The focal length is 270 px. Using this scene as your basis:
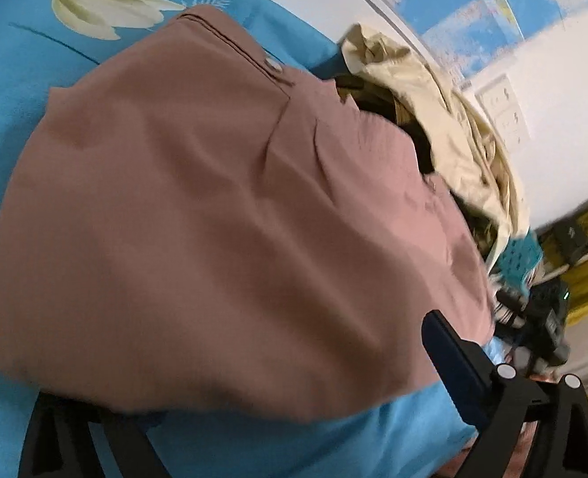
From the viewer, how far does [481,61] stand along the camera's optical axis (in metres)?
0.328

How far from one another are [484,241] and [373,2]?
0.447m

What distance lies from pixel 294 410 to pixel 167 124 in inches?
5.16

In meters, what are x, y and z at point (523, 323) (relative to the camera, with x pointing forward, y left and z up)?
(0.258, -0.307, -0.118)

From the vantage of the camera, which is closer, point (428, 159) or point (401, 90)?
point (401, 90)

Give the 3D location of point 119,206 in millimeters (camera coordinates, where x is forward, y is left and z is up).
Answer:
(84, 64, 11)

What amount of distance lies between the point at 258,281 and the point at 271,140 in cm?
7.1

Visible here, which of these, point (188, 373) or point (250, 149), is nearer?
point (188, 373)

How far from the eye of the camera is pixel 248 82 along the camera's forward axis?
13.0cm

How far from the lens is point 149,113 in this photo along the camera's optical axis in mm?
98

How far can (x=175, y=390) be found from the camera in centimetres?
7.6

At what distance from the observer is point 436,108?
277 millimetres

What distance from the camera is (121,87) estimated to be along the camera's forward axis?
0.090 m

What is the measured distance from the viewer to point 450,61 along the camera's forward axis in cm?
34.3

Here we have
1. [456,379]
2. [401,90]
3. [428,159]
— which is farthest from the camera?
[428,159]

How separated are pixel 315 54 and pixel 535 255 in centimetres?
87.9

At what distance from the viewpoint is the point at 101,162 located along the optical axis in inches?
3.23

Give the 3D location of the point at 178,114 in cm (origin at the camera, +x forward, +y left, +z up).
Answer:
(10.6, 5.3, 5.6)

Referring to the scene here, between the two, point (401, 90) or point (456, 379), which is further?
point (401, 90)

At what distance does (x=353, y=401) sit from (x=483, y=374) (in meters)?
0.063

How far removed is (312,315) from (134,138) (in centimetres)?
10.5

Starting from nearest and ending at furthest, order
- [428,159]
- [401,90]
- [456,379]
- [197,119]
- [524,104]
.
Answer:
[456,379] < [197,119] < [401,90] < [428,159] < [524,104]

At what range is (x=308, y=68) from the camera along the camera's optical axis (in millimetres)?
351
